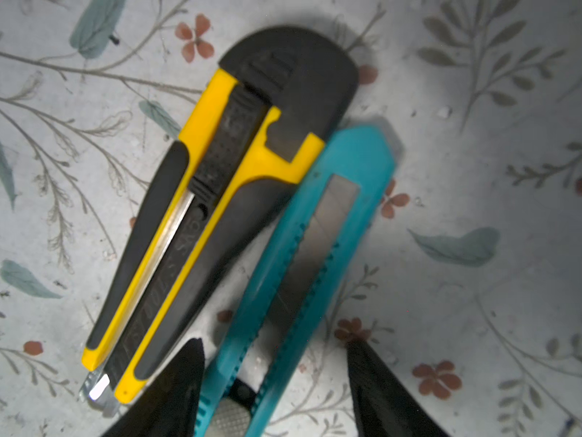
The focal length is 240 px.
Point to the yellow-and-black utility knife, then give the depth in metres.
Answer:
(205, 181), 0.074 metres

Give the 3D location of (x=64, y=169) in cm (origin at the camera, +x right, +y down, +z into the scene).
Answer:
(-9.2, -1.9, 9.4)

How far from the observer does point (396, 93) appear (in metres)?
0.08

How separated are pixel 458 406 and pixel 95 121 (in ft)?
0.57

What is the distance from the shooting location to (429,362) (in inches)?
3.82

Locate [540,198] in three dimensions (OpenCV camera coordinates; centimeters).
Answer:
(7.9, -0.6, 8.3)

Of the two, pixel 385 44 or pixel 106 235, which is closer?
pixel 385 44

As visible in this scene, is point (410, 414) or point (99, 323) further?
point (99, 323)

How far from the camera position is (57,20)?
0.272 feet

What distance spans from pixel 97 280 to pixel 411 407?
0.12m

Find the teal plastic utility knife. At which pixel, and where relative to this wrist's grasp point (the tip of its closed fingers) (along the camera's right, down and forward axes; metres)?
(318, 246), offset (0.016, -0.039, -0.003)

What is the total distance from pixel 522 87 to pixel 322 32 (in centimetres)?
6.3

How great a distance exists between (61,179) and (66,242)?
2.5 centimetres

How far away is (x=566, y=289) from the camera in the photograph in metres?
0.09

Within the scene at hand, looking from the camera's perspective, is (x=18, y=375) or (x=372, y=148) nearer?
(x=372, y=148)

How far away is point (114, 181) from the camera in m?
0.09

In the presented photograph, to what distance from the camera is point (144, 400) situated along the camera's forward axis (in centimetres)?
6.3

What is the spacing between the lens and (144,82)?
85 millimetres

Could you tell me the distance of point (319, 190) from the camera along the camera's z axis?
0.268 ft

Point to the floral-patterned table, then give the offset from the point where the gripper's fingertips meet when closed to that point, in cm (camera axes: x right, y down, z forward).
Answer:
(507, 151), offset (7.5, -6.8, -1.4)
